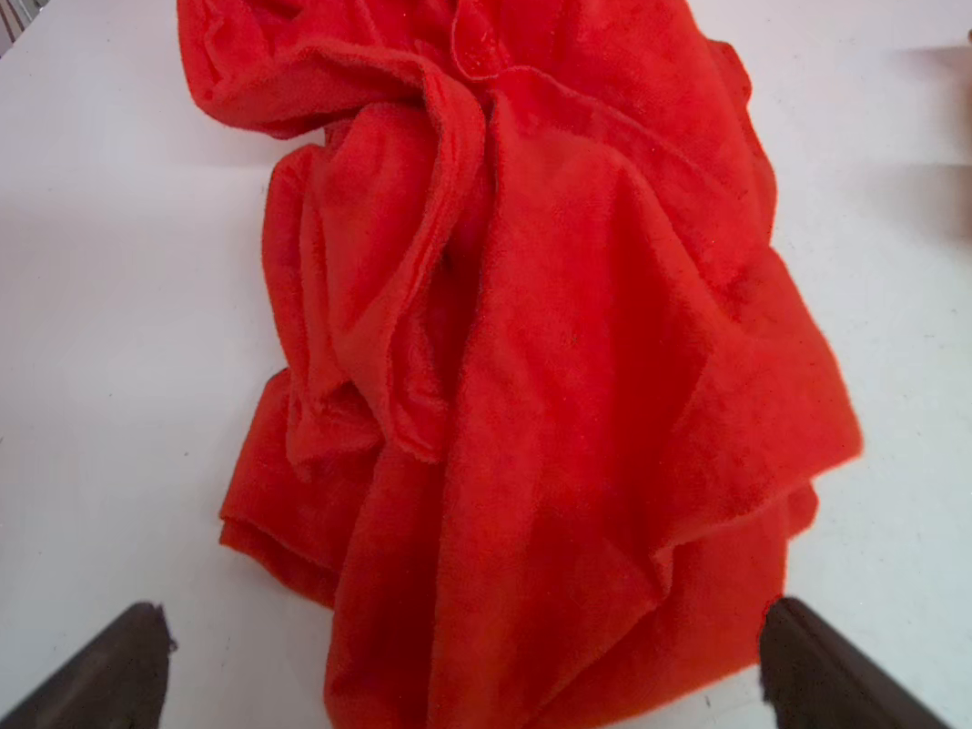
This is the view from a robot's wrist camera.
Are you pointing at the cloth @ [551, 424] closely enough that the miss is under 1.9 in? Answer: Yes
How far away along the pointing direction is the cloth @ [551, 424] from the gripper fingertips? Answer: 4.6 cm or so.
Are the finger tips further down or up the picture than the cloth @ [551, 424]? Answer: In the picture, the finger tips appear further down.
